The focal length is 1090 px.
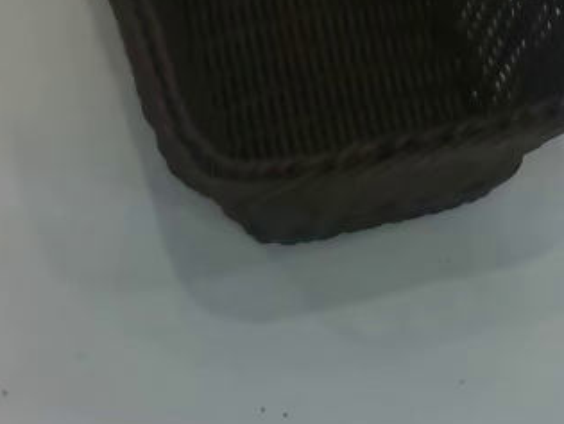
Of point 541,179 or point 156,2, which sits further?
point 541,179

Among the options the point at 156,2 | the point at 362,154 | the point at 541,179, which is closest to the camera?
the point at 362,154

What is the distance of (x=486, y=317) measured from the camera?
484mm

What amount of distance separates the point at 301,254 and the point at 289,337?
43 mm

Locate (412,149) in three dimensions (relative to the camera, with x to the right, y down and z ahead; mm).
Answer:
(50, -24, 417)

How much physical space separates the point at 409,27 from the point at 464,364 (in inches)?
7.57

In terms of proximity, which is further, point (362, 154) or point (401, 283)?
point (401, 283)

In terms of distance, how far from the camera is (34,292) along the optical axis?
1.574 ft

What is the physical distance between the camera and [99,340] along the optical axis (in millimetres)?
468

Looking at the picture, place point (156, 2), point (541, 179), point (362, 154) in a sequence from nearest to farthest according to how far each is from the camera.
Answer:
point (362, 154) < point (156, 2) < point (541, 179)

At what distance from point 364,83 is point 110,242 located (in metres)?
0.153

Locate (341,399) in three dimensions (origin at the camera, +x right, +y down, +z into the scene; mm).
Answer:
(25, 80, 458)

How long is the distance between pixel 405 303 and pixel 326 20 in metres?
0.168

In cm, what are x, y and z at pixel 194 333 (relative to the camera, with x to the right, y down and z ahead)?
(-3.8, 5.3, 47.2)

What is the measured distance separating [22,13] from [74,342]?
19.2 centimetres

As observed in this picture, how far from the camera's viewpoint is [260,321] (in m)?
0.478

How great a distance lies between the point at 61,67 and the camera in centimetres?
55.1

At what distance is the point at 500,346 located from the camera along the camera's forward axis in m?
0.477

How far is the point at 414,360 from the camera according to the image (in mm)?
470

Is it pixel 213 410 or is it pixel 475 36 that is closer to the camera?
pixel 213 410

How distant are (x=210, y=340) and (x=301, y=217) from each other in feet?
0.219

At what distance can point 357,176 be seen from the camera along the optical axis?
411 millimetres

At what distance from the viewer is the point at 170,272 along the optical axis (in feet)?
1.603
